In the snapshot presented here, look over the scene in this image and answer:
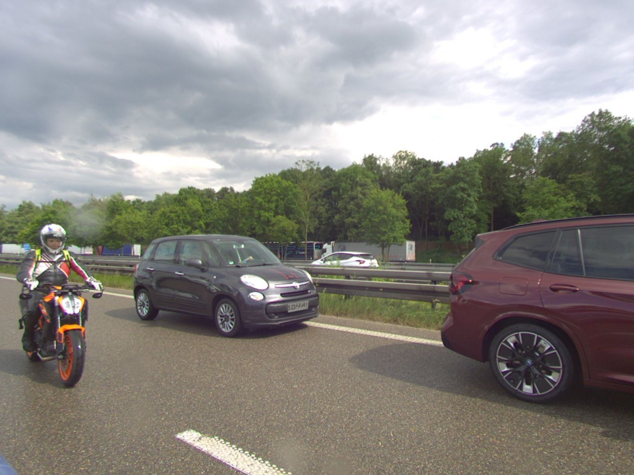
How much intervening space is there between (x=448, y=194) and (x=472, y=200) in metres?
3.43

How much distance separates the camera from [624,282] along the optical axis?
3396mm

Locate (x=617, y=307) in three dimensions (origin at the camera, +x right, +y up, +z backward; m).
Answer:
(2.40, -0.54, -3.37)

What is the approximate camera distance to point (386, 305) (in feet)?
26.9

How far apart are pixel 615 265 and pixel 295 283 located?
4.26 metres

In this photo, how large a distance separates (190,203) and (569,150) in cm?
6235

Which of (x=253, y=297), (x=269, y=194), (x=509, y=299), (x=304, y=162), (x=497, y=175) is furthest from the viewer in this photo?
(x=497, y=175)

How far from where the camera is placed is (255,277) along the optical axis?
6575 mm

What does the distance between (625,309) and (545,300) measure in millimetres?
553

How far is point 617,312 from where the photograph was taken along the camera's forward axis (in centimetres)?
335

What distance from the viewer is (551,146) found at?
6194 cm

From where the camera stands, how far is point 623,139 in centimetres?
5368

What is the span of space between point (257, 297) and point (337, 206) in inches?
2701

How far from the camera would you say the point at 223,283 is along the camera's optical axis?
6.61 metres

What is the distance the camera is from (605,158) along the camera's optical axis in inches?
2203

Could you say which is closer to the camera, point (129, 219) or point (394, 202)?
point (394, 202)

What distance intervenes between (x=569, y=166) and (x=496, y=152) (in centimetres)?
1406

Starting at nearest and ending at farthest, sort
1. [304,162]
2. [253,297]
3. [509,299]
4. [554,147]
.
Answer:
1. [509,299]
2. [253,297]
3. [304,162]
4. [554,147]

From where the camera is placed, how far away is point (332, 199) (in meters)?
78.9

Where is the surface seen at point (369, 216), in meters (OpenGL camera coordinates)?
(5.51, 2.12, -44.36)

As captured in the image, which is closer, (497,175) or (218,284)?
(218,284)

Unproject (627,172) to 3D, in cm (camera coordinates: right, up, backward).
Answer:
(3933, 805, -5354)

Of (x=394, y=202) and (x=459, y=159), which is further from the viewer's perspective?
(x=459, y=159)
